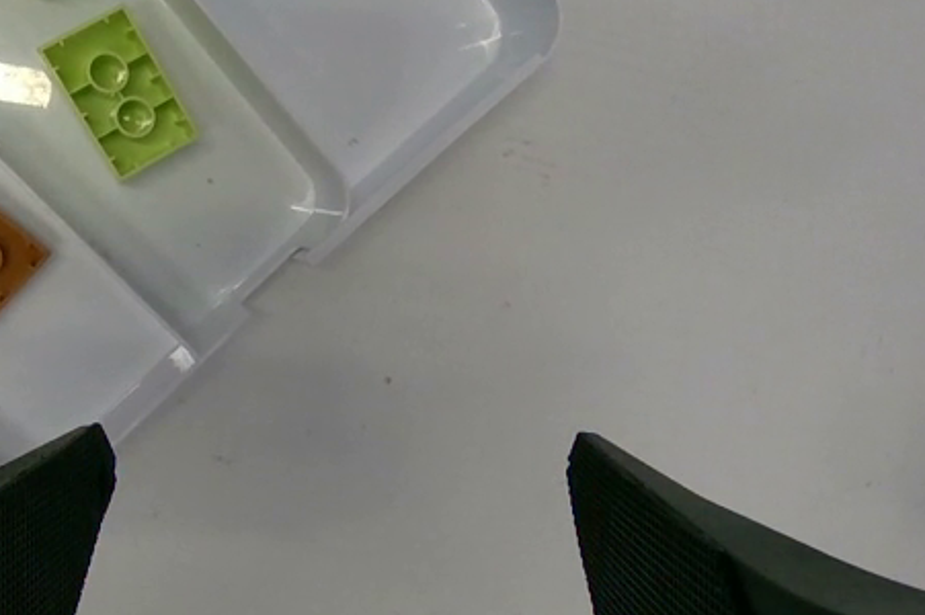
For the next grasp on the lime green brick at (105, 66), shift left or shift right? Relative to the gripper, the lime green brick at (105, 66) is on the left.
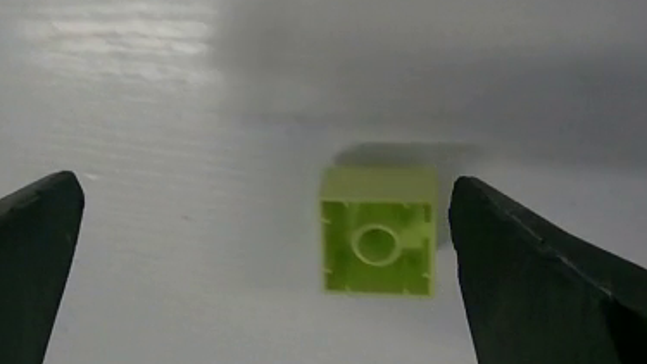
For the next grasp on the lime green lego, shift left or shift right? Relative to the gripper, the lime green lego is on the right.
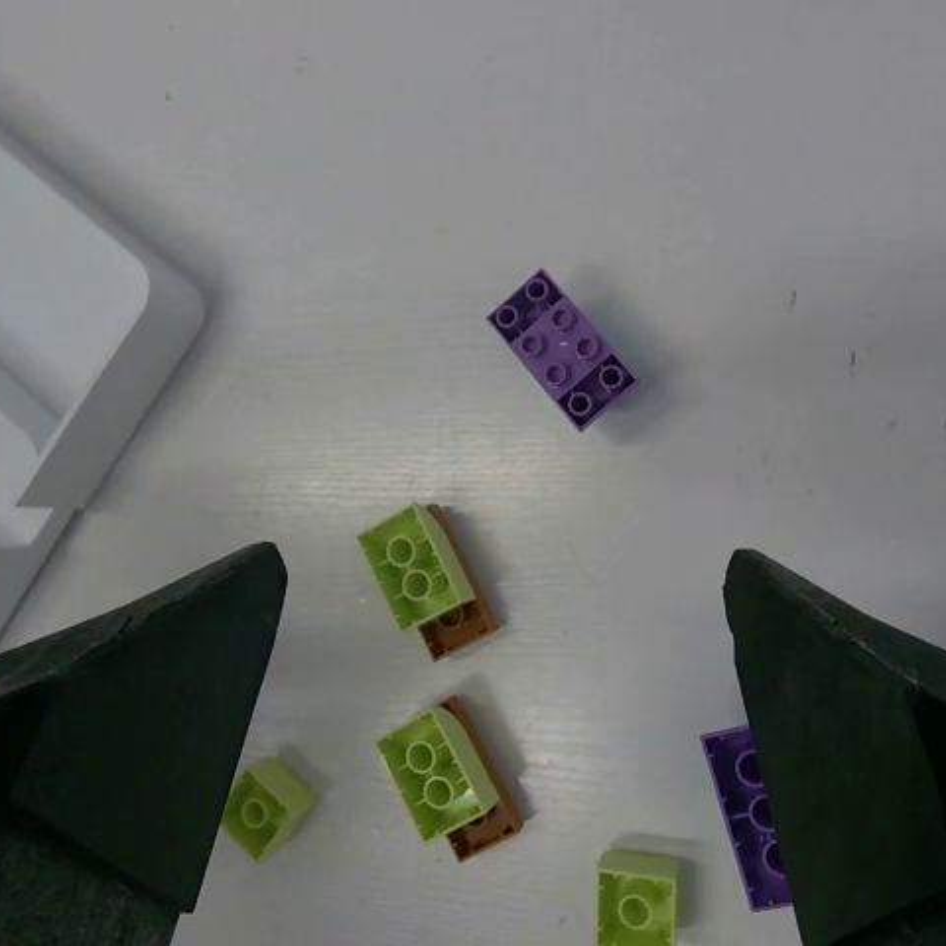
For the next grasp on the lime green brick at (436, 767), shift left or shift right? Relative to the gripper, the lime green brick at (436, 767) is on the left.
